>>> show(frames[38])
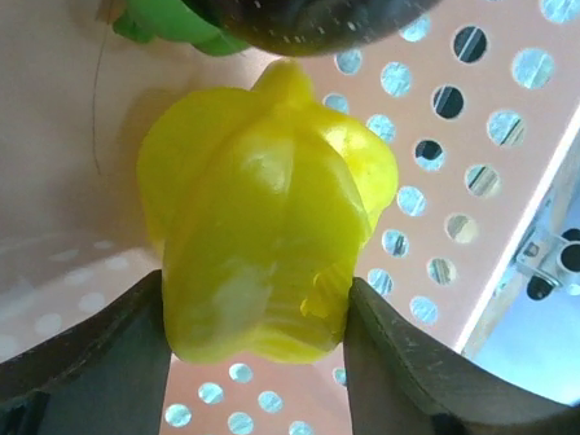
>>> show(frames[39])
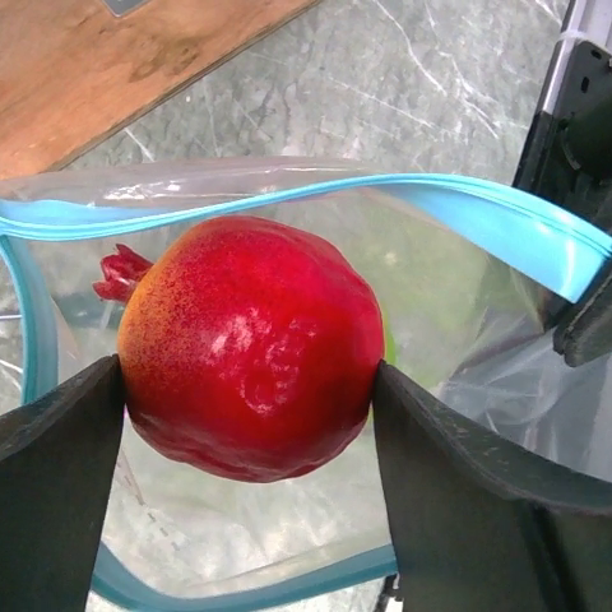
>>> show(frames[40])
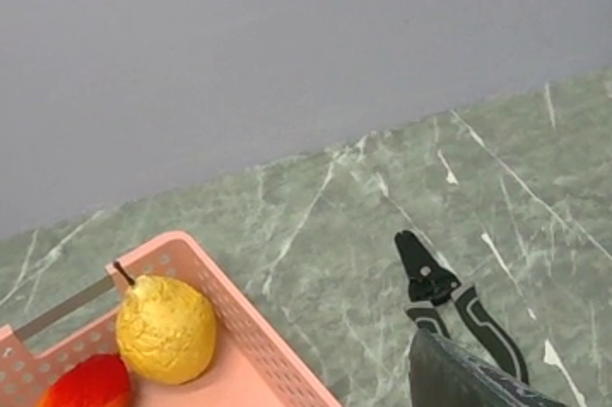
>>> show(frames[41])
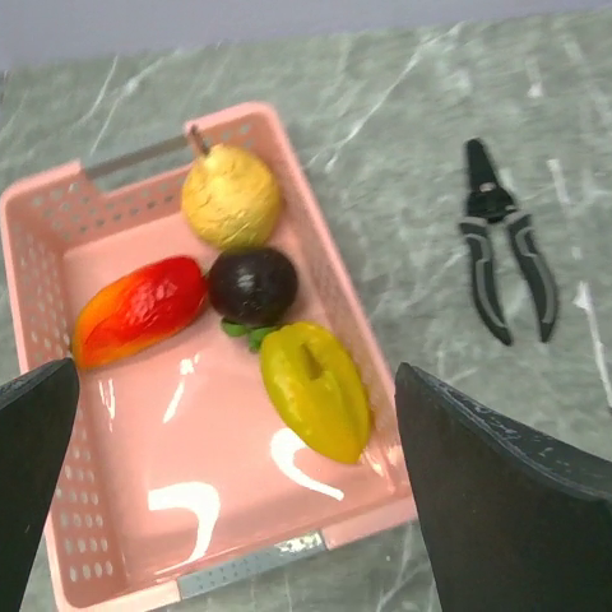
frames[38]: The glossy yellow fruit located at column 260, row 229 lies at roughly 10.8 cm from the camera.
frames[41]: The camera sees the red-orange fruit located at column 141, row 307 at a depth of 38.3 cm.
